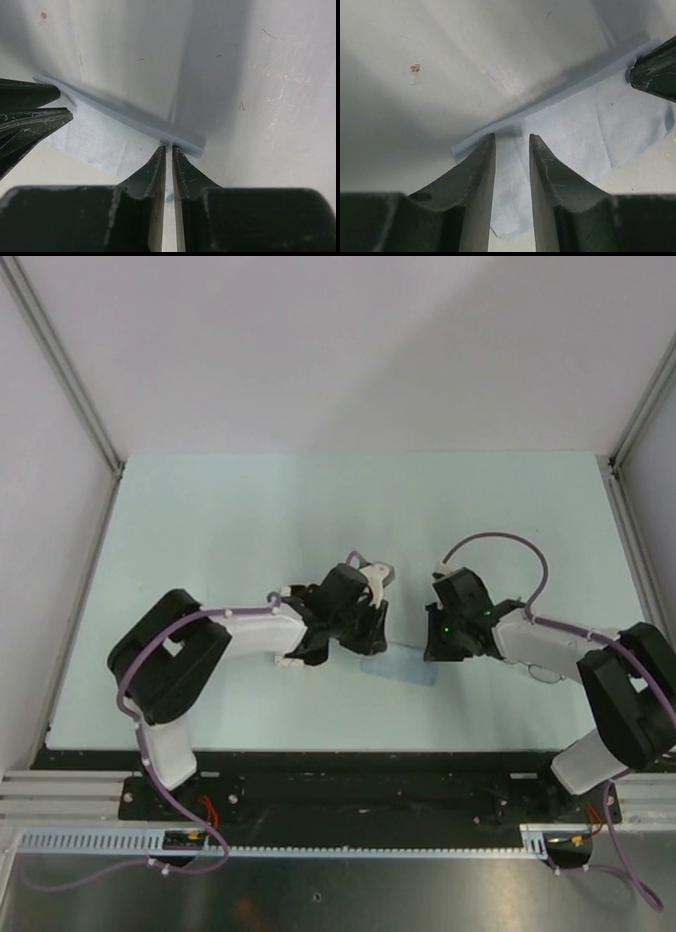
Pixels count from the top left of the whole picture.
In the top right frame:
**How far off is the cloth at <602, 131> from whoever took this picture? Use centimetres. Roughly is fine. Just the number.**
18

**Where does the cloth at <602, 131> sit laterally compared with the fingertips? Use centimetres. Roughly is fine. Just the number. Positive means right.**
6

